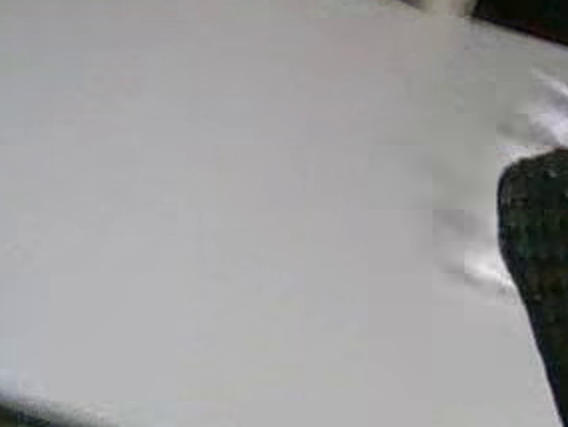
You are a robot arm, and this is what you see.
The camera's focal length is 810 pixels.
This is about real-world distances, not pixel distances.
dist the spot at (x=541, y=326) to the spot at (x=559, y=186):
1.7 centimeters
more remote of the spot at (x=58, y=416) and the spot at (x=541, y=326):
the spot at (x=58, y=416)
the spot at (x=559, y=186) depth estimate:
9.7 centimeters
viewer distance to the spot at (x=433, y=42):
80.3 centimeters
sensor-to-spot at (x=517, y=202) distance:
10.7 centimeters
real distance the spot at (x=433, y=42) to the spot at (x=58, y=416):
62.7 centimeters
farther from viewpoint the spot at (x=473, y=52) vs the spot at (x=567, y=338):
the spot at (x=473, y=52)
